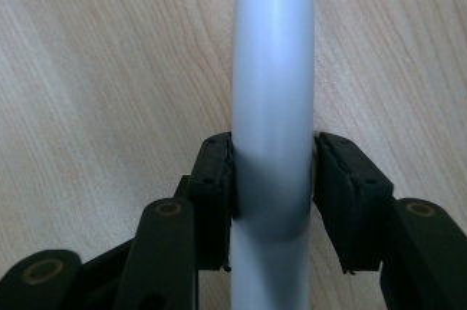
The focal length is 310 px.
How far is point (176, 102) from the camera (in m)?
0.109
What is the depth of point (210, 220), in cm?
7.2
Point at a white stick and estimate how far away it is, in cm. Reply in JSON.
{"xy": [273, 19], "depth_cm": 7.8}
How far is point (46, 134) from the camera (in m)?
0.111
